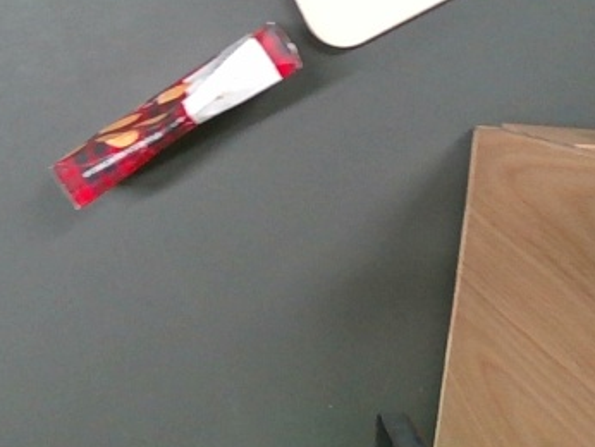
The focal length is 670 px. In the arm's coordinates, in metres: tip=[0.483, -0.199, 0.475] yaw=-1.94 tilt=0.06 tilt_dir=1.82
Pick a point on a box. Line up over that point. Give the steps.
Box: pixel (177, 116)
Where the gripper would land: (232, 166)
Error right in the image ≈ -0.038 m
Error up in the image ≈ 0.054 m
Image right, in the arm's axes = (cos(yaw), sin(yaw)) = (cos(-1.94), sin(-1.94)) = (-0.361, -0.933)
Image up, in the arm's axes = (-sin(yaw), cos(yaw)) = (0.933, -0.361)
Move = error right × image right + error up × image up = -0.038 × (-0.361, -0.933) + 0.054 × (0.933, -0.361) = (0.064, 0.016) m
Goal = tip + move = (0.483, -0.199) + (0.064, 0.016) = (0.547, -0.183) m
Length of the move = √(0.064² + 0.016²) = 0.066 m
Lined up to begin with (within 0.02 m)? 0.066 ≥ 0.02, so no
